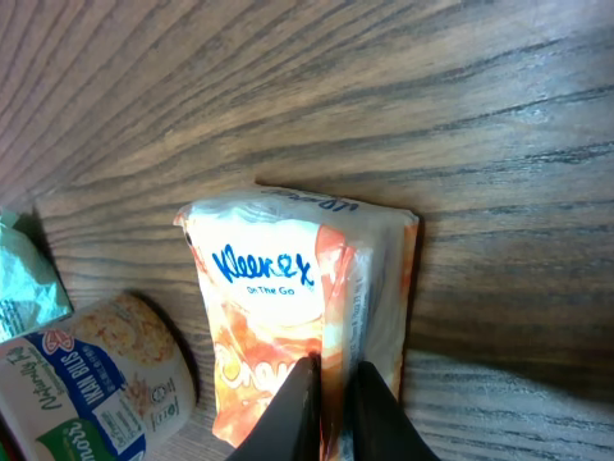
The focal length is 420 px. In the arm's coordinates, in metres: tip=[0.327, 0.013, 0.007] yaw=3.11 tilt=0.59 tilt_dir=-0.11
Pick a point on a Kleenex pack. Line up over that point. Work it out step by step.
Kleenex pack: pixel (291, 295)
Going straight down, the gripper lands at: (338, 380)
Offset right in the picture ≈ -0.012 m
Offset up in the picture ≈ 0.020 m
Picture right, in the arm's axes = (cos(yaw), sin(yaw)) = (cos(3.11), sin(3.11)) = (-1.000, 0.032)
Picture up, in the arm's axes = (-sin(yaw), cos(yaw)) = (-0.032, -1.000)
Move = offset right × picture right + offset up × picture up = -0.012 × (-1.000, 0.032) + 0.020 × (-0.032, -1.000) = (0.011, -0.020) m
Goal = tip + move = (0.327, 0.013) + (0.011, -0.020) = (0.338, -0.007) m
Length of the move = √(0.011² + (-0.020)²) = 0.023 m
Lined up before moving (within 0.02 m)? 0.023 ≥ 0.02, so no
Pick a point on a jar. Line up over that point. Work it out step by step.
Jar: pixel (76, 372)
Going straight down, the gripper lands at: (338, 380)
Offset right in the picture ≈ -0.098 m
Offset up in the picture ≈ -0.032 m
Picture right, in the arm's axes = (cos(yaw), sin(yaw)) = (cos(3.11), sin(3.11)) = (-1.000, 0.032)
Picture up, in the arm's axes = (-sin(yaw), cos(yaw)) = (-0.032, -1.000)
Move = offset right × picture right + offset up × picture up = -0.098 × (-1.000, 0.032) + (-0.032) × (-0.032, -1.000) = (0.099, 0.029) m
Goal = tip + move = (0.327, 0.013) + (0.099, 0.029) = (0.426, 0.042) m
Length of the move = √(0.099² + 0.029²) = 0.103 m
Lined up before moving (within 0.02 m)? 0.103 ≥ 0.02, so no
